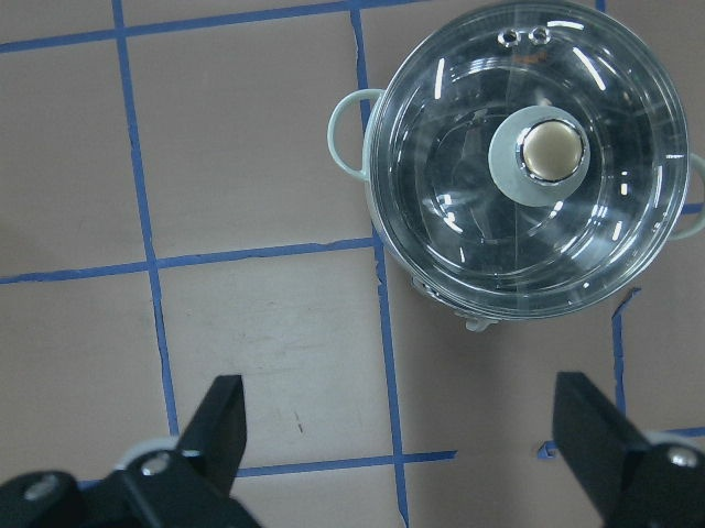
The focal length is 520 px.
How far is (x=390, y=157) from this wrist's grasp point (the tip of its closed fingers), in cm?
27.4

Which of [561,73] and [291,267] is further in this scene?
[291,267]

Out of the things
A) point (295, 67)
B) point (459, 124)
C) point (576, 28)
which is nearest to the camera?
point (576, 28)

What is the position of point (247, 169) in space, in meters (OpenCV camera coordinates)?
(-0.118, -0.095, 0.531)

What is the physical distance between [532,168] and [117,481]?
0.300 metres

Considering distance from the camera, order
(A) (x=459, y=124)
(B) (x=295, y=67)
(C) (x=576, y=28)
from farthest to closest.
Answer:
1. (B) (x=295, y=67)
2. (A) (x=459, y=124)
3. (C) (x=576, y=28)

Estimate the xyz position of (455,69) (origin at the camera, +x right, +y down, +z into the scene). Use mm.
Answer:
(73, -151, 403)

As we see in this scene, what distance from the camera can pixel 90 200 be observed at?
537 mm

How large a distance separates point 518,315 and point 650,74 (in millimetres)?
205

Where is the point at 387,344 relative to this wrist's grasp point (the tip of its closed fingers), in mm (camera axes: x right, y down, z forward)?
(16, 49, 384)

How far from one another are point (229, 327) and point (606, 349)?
0.396 meters

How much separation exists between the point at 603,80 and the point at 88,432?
23.85 inches

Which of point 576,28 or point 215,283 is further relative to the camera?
point 215,283

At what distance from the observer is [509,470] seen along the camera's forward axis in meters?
0.552

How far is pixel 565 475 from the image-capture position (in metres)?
0.551

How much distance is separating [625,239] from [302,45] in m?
0.352

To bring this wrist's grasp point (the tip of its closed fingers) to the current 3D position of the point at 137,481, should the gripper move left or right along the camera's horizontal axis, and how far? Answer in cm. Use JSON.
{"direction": "left", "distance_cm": 5.2}

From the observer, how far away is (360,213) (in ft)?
1.747

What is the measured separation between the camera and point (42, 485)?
0.092 metres

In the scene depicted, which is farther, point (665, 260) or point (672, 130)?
point (665, 260)

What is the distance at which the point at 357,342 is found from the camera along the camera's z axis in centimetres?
54.4

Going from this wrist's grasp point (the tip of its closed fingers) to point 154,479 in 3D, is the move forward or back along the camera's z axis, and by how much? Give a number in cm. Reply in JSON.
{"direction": "back", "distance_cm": 6.5}

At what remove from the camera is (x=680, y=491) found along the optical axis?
0.089 m

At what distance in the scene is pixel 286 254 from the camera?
53.8 centimetres

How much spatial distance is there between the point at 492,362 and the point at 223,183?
1.109 ft

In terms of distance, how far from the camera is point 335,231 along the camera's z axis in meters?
0.535

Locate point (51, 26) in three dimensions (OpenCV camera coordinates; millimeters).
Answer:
(-316, -240, 522)
